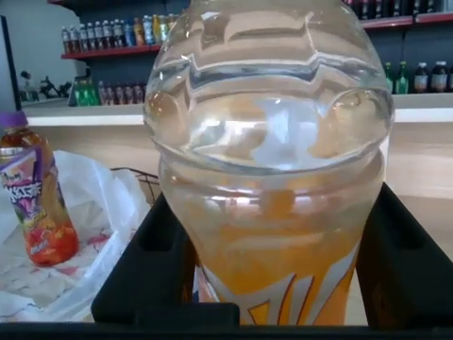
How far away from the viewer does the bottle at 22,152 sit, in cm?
Around 38.7 centimeters.

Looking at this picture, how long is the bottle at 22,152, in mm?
Around 217 millimeters.

